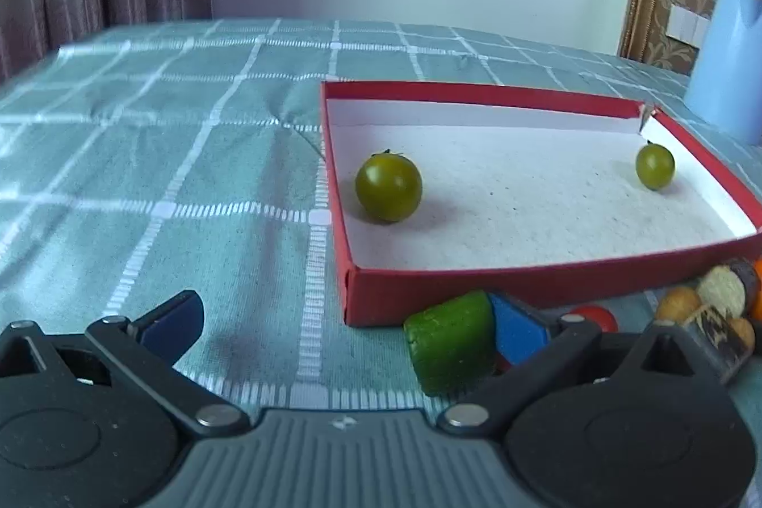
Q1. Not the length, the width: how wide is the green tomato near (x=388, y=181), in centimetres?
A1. 3.5 centimetres or so.

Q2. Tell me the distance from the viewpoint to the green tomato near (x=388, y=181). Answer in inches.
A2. The green tomato near (x=388, y=181) sits about 8.3 inches away.

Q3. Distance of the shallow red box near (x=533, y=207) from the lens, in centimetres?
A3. Its depth is about 24.2 centimetres.

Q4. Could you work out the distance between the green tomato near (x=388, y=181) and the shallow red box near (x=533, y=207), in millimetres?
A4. Around 100 millimetres, point to point.

